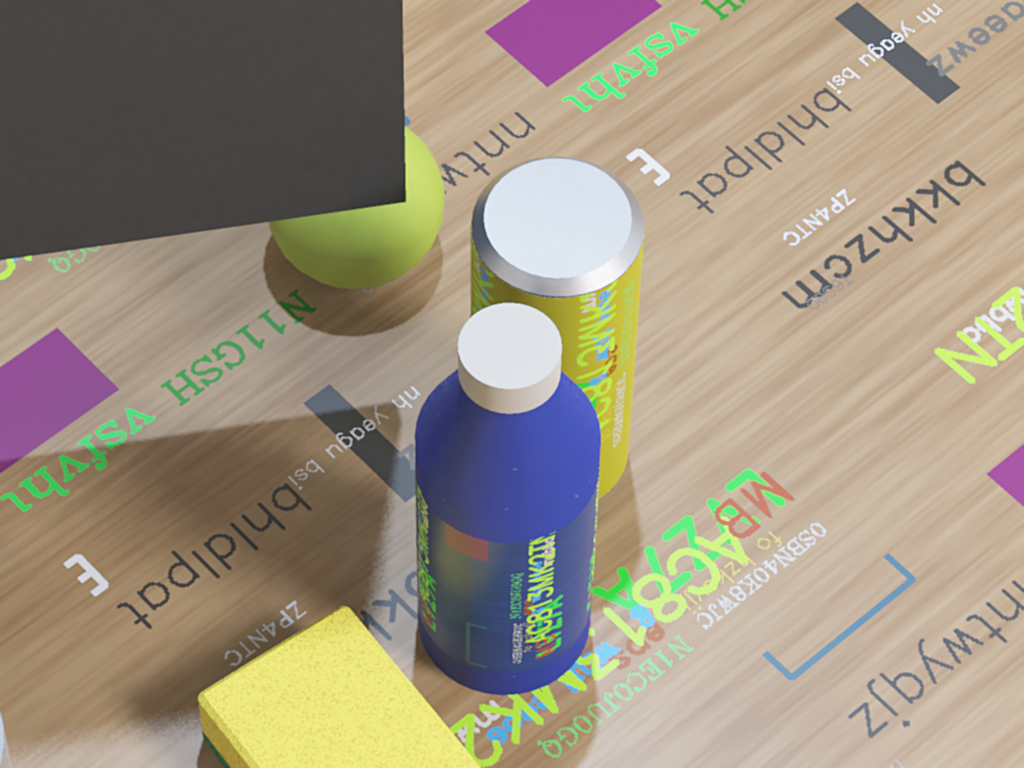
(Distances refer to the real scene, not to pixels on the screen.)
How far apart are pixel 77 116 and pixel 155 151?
0.104 feet

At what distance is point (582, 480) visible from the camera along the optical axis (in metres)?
1.12

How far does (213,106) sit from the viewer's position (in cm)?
114.2

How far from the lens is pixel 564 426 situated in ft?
3.65

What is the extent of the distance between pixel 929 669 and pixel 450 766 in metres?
0.17

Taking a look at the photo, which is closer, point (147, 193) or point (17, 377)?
point (147, 193)

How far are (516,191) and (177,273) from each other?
0.19m

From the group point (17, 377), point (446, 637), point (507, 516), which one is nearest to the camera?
point (507, 516)

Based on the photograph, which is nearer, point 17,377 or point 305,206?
point 305,206

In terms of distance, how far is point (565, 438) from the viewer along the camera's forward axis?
1114mm

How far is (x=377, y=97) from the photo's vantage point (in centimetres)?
115.4

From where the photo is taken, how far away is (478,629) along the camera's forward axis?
1.18 meters

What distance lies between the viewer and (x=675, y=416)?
1.27m

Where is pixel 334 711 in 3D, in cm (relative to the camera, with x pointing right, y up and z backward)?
(-5.5, -10.2, -117.4)

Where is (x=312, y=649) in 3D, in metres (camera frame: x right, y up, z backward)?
(-0.063, -0.084, -1.186)

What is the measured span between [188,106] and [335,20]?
5.5 cm

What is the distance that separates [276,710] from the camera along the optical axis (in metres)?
1.17
